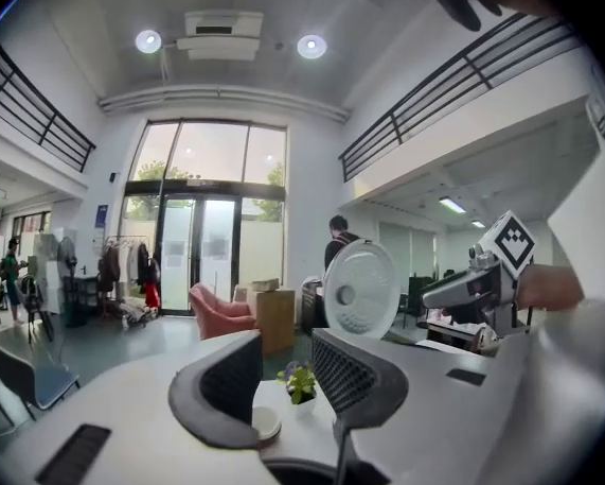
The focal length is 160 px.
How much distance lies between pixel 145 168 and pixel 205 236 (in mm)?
2084

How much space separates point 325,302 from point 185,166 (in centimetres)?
376.1

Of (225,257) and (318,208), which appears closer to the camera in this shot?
(225,257)

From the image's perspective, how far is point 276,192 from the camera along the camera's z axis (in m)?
3.258

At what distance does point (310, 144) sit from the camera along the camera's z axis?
348.2 centimetres

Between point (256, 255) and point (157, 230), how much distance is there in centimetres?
199.3

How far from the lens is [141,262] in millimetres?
1757

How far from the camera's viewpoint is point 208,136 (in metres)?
2.858

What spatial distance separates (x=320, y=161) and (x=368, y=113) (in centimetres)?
151.1

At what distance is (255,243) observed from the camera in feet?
9.965

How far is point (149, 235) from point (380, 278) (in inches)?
140.63

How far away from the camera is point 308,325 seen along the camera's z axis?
7.521 feet

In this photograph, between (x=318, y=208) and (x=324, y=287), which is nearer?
(x=324, y=287)

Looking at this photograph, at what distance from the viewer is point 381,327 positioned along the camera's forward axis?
373 millimetres

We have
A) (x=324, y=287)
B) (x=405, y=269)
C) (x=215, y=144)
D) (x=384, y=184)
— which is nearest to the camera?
(x=324, y=287)

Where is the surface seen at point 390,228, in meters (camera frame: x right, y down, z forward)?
(2.450, -0.399, 4.220)

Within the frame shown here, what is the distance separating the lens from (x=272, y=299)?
5.801 feet

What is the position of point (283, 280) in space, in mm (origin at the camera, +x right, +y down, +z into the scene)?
(-373, 759, 3082)

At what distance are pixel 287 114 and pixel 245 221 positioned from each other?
284.8 cm

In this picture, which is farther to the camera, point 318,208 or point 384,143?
point 318,208

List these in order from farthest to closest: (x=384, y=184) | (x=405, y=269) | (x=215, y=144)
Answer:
(x=405, y=269)
(x=215, y=144)
(x=384, y=184)

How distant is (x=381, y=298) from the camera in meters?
0.396

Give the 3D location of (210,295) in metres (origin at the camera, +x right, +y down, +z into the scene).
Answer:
(-1.088, 0.629, 1.644)
